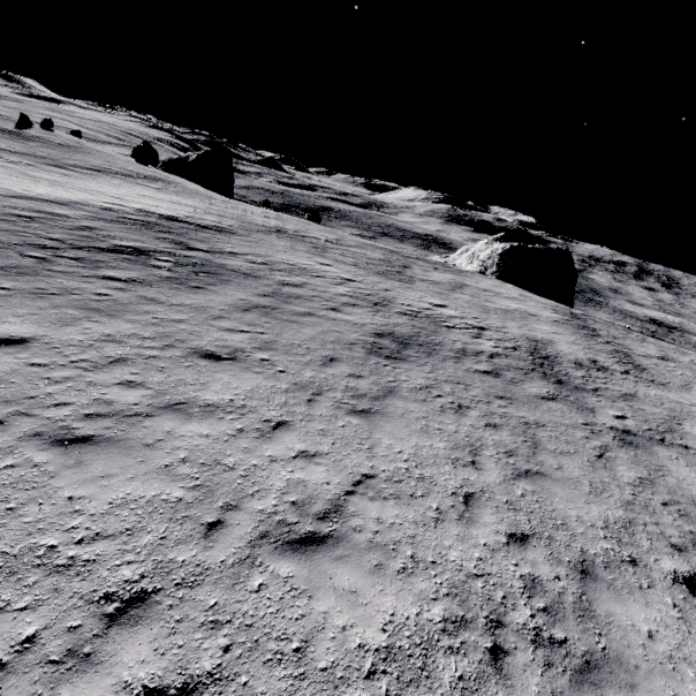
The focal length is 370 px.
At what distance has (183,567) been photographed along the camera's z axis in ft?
15.5

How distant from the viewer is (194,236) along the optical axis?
70.2ft

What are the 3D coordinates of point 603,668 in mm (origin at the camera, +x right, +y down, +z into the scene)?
(3405, 4276, 4993)

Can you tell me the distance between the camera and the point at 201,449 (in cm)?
668

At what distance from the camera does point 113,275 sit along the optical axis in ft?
42.7

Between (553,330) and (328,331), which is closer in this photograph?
(328,331)

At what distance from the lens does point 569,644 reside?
5180mm

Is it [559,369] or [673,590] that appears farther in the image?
[559,369]

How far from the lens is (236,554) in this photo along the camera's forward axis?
5.08 m

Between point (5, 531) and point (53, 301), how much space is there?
7840mm

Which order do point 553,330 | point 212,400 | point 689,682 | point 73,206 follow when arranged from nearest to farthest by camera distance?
point 689,682
point 212,400
point 73,206
point 553,330

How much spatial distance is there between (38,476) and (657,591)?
10.2m

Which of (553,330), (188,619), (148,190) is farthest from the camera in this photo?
(148,190)

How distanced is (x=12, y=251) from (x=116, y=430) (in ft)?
34.9

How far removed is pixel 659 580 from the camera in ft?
22.2

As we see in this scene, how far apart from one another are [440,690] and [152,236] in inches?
823

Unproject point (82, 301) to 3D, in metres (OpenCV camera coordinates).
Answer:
(-7.77, -1.37, 10.71)

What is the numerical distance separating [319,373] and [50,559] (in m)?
7.01

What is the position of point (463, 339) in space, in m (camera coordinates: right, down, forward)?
(5.46, -0.42, 17.41)

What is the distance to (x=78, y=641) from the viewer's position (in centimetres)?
379

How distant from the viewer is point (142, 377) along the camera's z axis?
26.9ft

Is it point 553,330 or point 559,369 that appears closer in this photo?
point 559,369

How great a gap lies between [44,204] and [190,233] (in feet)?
23.1
